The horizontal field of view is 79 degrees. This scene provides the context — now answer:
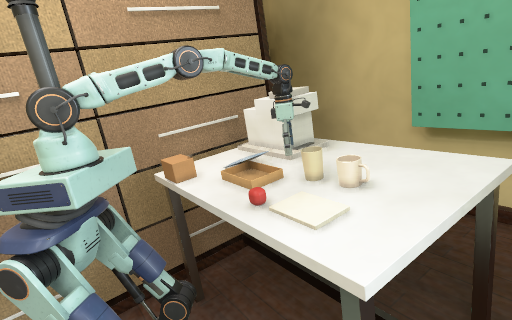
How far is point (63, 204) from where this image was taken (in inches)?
27.80

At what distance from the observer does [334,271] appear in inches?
24.48

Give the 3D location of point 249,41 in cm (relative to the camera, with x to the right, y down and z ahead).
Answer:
(-4.1, -74.2, 193.3)

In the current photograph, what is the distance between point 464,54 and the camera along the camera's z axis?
5.944 feet

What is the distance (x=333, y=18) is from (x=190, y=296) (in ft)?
8.09

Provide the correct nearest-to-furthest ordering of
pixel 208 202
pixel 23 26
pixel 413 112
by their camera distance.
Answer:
pixel 23 26
pixel 208 202
pixel 413 112

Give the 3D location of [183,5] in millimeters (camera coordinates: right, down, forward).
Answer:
(-390, -832, 1661)

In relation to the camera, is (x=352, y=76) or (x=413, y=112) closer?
(x=413, y=112)

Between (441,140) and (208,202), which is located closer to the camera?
(208,202)

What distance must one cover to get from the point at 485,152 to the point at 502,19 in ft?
2.66

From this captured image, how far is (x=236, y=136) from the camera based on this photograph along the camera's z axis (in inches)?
77.62

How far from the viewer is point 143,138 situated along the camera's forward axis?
1.63m

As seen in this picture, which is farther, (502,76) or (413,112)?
(413,112)

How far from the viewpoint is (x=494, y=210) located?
1045 millimetres

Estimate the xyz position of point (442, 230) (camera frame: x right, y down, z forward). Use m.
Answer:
(0.443, 0.167, 0.733)

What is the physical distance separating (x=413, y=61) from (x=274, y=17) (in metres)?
1.64

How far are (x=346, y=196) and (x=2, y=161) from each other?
139.9 centimetres

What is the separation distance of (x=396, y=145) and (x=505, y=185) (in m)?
0.75

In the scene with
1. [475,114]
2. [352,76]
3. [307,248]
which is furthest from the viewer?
[352,76]

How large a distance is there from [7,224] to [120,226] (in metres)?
0.71

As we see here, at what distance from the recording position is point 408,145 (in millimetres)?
2415

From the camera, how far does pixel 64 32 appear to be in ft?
4.49

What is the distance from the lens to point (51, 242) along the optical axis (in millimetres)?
738
